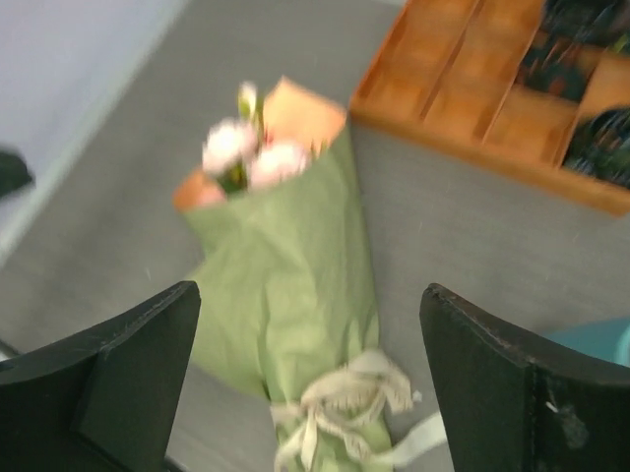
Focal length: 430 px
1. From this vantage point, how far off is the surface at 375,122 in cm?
56
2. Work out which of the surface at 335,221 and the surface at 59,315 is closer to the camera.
surface at 335,221
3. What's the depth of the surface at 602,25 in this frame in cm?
50
